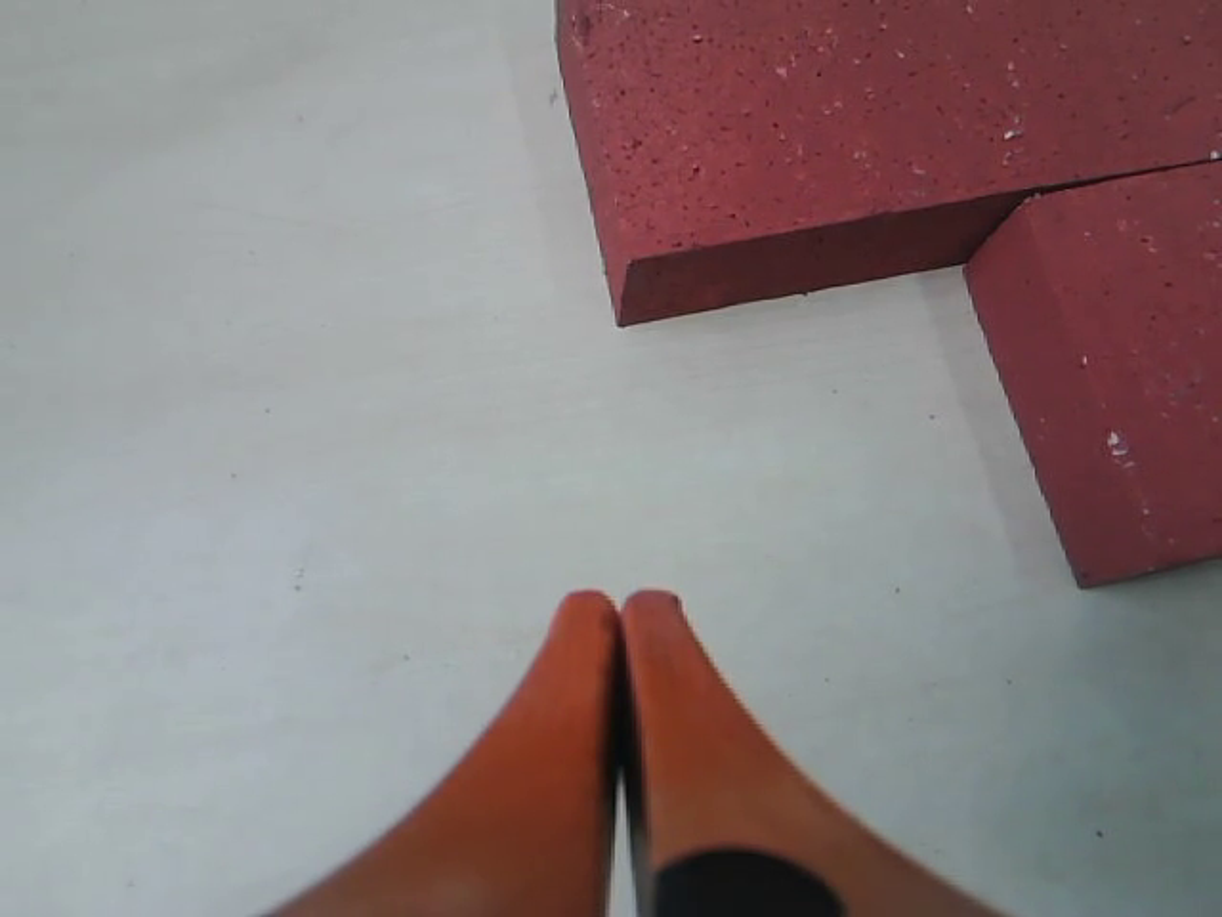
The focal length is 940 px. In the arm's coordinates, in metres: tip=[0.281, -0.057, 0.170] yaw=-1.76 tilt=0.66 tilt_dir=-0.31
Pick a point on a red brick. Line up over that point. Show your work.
Red brick: pixel (1096, 285)
Where the gripper would land: (559, 685)
Error right in the image ≈ 0.162 m
Error up in the image ≈ 0.120 m
Image right, in the arm's axes = (cos(yaw), sin(yaw)) = (cos(-1.76), sin(-1.76)) = (-0.188, -0.982)
Image up, in the arm's axes = (-sin(yaw), cos(yaw)) = (0.982, -0.188)
Move = error right × image right + error up × image up = 0.162 × (-0.188, -0.982) + 0.120 × (0.982, -0.188) = (0.087, -0.182) m
New position = tip + move = (0.281, -0.057) + (0.087, -0.182) = (0.368, -0.239) m
Distance to move = √(0.087² + (-0.182)²) = 0.202 m
Lined up before the move (within 0.02 m)? 0.202 ≥ 0.02, so no
